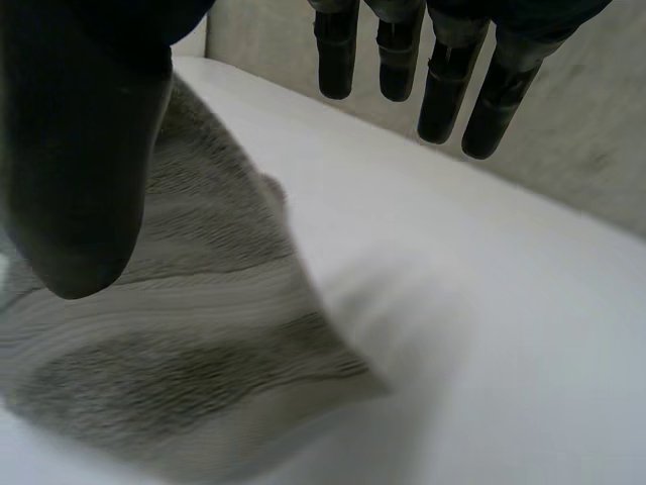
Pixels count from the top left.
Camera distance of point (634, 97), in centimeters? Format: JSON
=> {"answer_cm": 48.2}
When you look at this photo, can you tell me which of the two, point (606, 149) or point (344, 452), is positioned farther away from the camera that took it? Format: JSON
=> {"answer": "point (606, 149)"}
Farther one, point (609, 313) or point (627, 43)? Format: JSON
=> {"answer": "point (627, 43)"}
